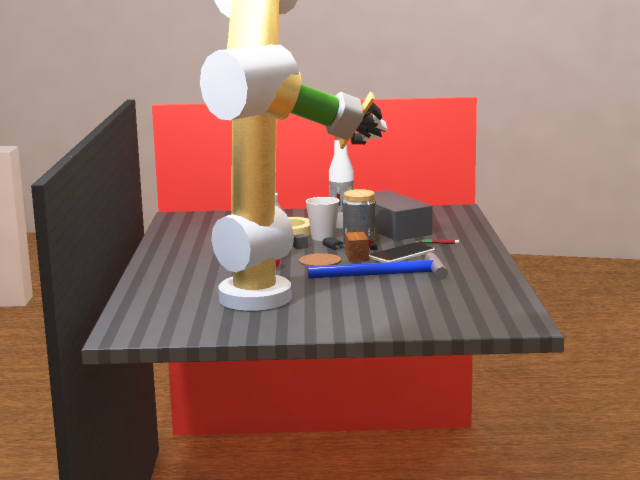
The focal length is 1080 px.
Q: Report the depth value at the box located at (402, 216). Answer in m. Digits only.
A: 2.51
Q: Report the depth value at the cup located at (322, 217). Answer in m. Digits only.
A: 2.51
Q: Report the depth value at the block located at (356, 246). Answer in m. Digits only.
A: 2.36
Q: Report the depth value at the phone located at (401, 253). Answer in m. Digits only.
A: 2.39
